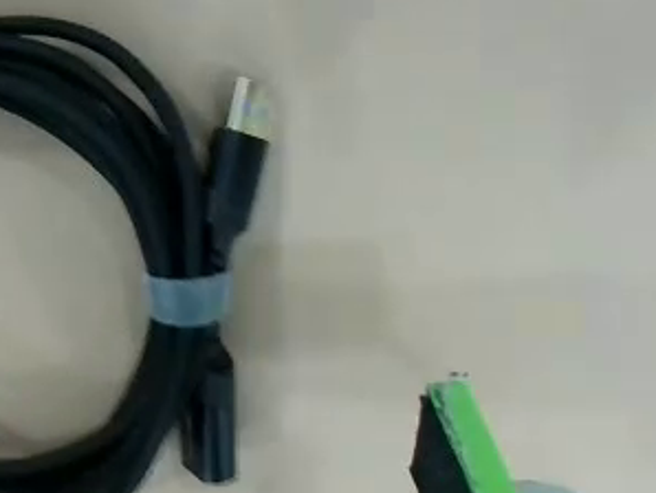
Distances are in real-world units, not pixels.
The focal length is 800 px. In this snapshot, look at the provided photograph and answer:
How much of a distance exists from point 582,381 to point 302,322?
0.259ft

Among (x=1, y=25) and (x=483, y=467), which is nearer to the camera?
(x=483, y=467)

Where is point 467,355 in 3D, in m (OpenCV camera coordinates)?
(0.037, 0.028, 0.204)

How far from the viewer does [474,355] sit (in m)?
0.204

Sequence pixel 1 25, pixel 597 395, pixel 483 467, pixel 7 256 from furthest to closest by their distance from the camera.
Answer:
pixel 597 395 > pixel 7 256 > pixel 1 25 > pixel 483 467

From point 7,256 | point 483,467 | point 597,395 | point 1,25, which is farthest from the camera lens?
point 597,395

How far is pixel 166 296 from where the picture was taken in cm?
17.0

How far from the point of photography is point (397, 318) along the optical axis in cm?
20.0

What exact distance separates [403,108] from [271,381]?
7.5 centimetres

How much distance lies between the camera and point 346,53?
0.182 metres

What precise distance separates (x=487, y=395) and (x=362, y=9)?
103 mm

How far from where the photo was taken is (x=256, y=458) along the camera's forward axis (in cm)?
20.7

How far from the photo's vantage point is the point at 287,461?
0.682 feet

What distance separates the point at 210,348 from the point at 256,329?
0.051 feet

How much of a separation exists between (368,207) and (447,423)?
7.4 cm

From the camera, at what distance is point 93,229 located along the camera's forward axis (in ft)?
0.615

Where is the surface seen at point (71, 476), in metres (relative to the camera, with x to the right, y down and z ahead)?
(-0.064, 0.060, 0.193)

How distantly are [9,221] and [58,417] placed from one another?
0.054 meters

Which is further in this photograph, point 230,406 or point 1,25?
point 230,406

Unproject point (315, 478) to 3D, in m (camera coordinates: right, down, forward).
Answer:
(-0.002, 0.062, 0.210)

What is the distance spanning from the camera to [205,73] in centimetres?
18.0

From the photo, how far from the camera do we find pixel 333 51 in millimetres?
182

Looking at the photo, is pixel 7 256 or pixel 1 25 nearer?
pixel 1 25
